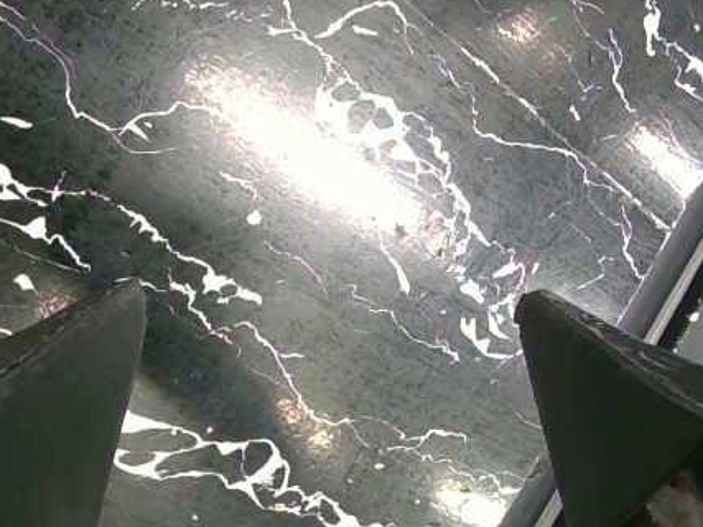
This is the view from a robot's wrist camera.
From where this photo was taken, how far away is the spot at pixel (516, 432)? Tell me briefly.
The camera sees the spot at pixel (516, 432) at a depth of 33.4 cm.

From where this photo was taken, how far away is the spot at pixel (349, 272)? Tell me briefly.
The camera sees the spot at pixel (349, 272) at a depth of 28.5 cm.

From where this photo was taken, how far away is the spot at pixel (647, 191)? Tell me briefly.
The camera sees the spot at pixel (647, 191) at a depth of 33.4 cm.

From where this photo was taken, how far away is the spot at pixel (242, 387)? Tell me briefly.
The camera sees the spot at pixel (242, 387) at a depth of 27.8 cm.

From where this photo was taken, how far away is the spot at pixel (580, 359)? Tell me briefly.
The camera sees the spot at pixel (580, 359) at a depth of 11.9 cm.

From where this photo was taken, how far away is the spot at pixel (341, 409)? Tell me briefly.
The camera sees the spot at pixel (341, 409) at a depth of 29.7 cm.

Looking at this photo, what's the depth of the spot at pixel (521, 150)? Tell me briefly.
The depth of the spot at pixel (521, 150) is 30.3 cm.

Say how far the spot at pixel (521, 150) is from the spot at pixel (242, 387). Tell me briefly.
Straight-line distance, the spot at pixel (521, 150) to the spot at pixel (242, 387): 16.8 cm.

